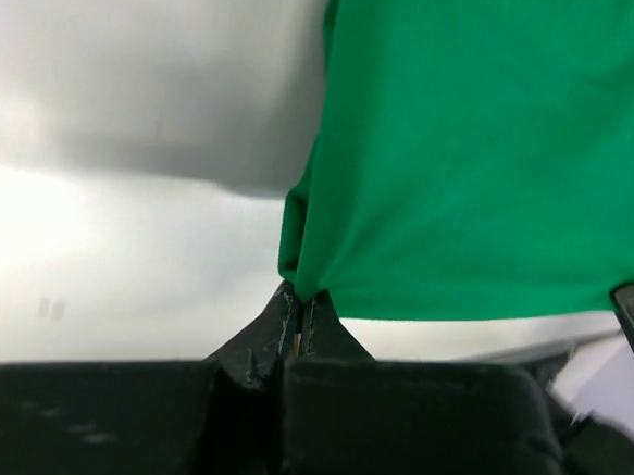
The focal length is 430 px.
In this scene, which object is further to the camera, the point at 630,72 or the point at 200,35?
the point at 630,72

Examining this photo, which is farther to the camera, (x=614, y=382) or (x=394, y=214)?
(x=614, y=382)

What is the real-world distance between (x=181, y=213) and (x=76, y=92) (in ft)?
0.18

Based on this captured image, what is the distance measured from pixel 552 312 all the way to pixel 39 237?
0.820 feet

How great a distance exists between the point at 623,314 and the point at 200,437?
0.28m

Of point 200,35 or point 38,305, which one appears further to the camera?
point 38,305

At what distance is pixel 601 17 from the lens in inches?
7.31

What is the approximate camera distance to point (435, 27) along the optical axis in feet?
0.51

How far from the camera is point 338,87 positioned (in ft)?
0.50

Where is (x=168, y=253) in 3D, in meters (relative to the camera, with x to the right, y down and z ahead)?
(-0.060, 0.007, 0.174)

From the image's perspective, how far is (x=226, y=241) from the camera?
0.18 meters

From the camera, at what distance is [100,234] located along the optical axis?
15.5cm

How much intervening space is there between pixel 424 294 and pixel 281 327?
11.1 centimetres

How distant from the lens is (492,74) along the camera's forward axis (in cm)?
17.7

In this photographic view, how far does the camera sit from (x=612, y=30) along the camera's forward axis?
191mm

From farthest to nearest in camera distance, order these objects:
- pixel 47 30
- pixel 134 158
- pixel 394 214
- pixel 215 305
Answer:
pixel 215 305 → pixel 394 214 → pixel 134 158 → pixel 47 30

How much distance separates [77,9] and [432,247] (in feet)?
0.51

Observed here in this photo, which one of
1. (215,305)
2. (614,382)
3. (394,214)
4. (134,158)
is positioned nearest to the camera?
(134,158)

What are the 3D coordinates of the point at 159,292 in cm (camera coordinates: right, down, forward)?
(-6.8, 2.4, 18.3)

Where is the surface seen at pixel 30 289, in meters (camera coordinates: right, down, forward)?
(-0.104, 0.019, 0.155)

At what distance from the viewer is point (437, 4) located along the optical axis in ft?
0.50

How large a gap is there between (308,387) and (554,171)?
0.735ft

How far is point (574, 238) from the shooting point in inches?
9.03
